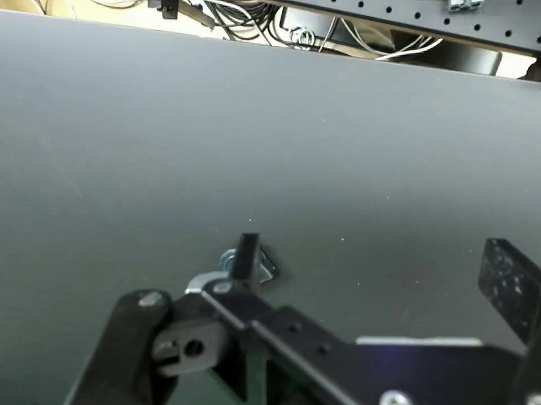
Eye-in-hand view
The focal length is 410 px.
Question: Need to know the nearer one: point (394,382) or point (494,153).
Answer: Point (394,382), by the look of it.

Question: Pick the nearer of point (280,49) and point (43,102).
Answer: point (280,49)

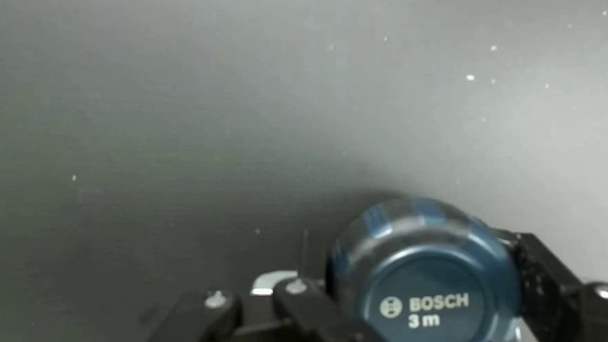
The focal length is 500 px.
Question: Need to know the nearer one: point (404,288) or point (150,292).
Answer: Point (404,288), by the look of it.

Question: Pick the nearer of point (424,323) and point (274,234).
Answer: point (424,323)

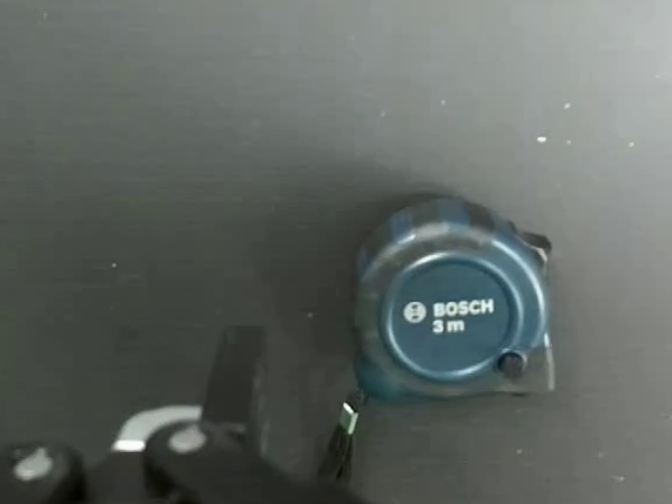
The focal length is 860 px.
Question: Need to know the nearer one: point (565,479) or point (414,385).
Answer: Point (414,385), by the look of it.

